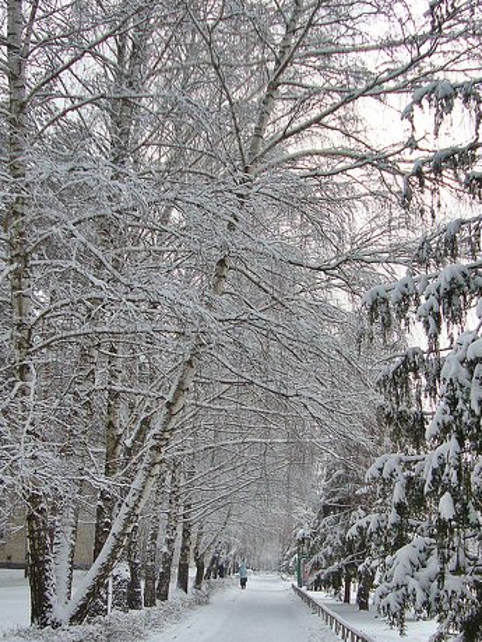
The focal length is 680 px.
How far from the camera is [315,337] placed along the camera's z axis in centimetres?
976

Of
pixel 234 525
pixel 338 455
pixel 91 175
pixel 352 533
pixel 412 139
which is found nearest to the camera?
pixel 91 175

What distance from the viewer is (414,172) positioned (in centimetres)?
877

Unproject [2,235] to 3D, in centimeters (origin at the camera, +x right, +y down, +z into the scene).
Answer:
(-294, -101, 876)

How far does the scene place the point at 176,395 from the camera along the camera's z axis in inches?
418

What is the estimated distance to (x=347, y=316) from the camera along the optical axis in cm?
1067

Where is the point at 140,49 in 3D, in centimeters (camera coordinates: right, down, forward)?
(-139, -374, 1026)

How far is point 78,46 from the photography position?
7838 millimetres

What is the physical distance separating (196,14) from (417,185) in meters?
3.51

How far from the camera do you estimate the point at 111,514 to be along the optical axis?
11.9m

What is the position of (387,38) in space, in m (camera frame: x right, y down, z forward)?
(2.00, -3.77, 9.84)

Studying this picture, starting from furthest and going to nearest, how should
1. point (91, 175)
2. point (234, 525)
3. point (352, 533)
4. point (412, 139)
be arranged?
point (234, 525) → point (352, 533) → point (412, 139) → point (91, 175)

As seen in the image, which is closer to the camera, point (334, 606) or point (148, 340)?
point (148, 340)

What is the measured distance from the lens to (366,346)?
405 inches

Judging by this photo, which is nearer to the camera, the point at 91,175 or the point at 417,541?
the point at 91,175

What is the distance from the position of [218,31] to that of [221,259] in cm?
334

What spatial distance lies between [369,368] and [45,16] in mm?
6214

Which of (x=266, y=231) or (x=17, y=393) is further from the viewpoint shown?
(x=266, y=231)

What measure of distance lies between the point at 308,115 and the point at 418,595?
24.9 ft

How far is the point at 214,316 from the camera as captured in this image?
850 centimetres

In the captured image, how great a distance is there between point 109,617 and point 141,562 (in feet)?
29.9

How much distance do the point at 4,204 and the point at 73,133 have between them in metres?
1.98

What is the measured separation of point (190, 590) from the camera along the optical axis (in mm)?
35941
